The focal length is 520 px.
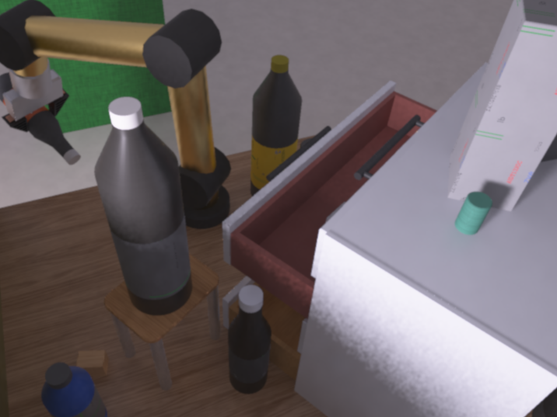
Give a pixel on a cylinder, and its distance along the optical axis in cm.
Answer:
(473, 213), 50.6 cm

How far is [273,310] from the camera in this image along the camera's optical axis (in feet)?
2.891

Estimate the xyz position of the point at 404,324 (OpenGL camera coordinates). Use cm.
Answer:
(12.6, -11.6, -52.0)

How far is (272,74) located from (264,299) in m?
0.384

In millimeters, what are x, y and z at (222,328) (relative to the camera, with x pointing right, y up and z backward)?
(-93, -201, -863)

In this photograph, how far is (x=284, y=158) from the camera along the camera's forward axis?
3.169 ft

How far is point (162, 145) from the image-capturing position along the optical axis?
0.535 m

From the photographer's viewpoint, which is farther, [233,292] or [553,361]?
[233,292]

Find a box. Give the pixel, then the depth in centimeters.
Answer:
(519, 99), 46.2 centimeters

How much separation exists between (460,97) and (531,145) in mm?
220

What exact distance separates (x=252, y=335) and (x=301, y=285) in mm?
107

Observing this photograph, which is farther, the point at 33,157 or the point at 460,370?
the point at 33,157

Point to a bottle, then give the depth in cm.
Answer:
[74,401], 64.9 cm

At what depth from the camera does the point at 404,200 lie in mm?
557

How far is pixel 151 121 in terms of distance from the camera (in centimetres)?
219.3

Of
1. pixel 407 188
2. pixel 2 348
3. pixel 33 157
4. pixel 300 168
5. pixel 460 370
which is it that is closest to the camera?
pixel 460 370

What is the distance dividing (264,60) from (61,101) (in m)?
1.628

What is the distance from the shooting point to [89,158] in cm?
201.9

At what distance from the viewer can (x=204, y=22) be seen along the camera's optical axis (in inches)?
30.21

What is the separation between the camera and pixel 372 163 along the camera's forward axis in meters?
0.662
